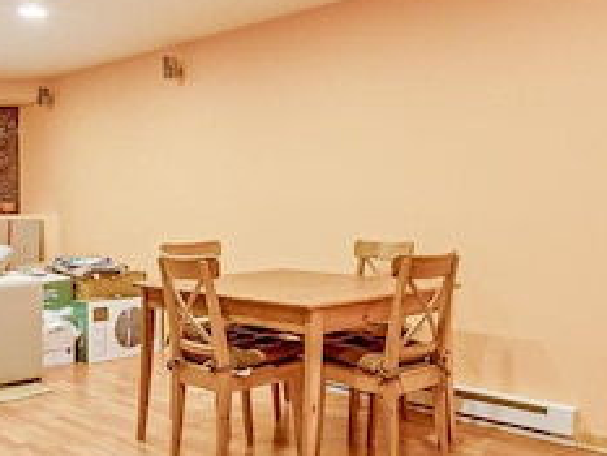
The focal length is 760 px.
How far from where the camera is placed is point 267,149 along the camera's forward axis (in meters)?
4.96

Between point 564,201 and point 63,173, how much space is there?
501 centimetres

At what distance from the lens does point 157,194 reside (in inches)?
235

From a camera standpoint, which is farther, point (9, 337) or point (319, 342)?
point (9, 337)

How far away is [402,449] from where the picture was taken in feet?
11.3

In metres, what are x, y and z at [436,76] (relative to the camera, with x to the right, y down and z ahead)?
(0.70, -0.80, 3.98)

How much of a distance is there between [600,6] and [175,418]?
2558 millimetres

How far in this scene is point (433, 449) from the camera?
3445mm

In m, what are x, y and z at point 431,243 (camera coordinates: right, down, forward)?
(0.68, 0.08, 4.06)

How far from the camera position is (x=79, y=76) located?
6.89m

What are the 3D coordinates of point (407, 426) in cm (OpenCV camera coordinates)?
(52, 98, 382)

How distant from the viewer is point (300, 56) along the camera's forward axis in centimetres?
473

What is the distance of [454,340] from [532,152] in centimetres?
105

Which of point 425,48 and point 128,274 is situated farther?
point 128,274

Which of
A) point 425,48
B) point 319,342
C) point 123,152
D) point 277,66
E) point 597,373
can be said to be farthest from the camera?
point 123,152

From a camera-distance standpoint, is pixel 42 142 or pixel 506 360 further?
pixel 42 142

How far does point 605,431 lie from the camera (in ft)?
11.1

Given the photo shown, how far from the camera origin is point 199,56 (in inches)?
217

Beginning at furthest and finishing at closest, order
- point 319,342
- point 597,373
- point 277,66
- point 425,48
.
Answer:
1. point 277,66
2. point 425,48
3. point 597,373
4. point 319,342

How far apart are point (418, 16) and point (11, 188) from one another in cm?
528

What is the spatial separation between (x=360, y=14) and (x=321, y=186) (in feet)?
3.40

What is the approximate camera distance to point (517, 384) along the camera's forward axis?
3704mm

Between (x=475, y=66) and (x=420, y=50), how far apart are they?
14.4 inches
